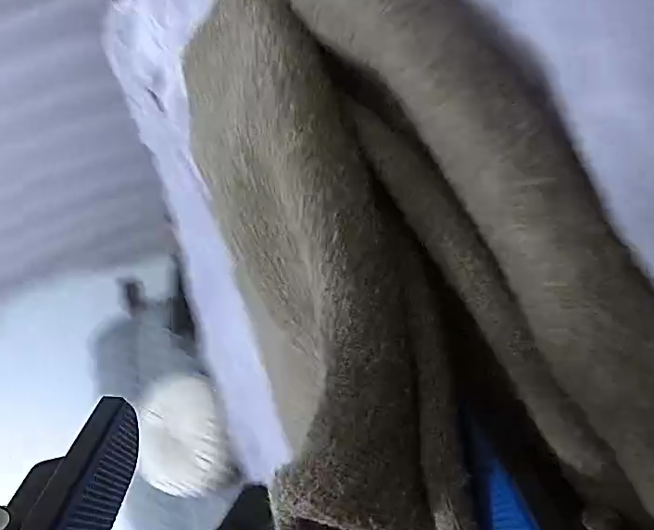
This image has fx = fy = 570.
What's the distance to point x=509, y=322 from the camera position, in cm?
roughly 9.5 centimeters
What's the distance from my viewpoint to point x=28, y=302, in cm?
roughly 213.6 centimeters
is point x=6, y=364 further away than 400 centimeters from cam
nope
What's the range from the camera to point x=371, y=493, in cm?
roughly 9.2 centimeters
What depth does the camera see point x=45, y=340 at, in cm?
roughly 203.7 centimeters
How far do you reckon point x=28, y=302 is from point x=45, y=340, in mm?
roughly 220 millimeters
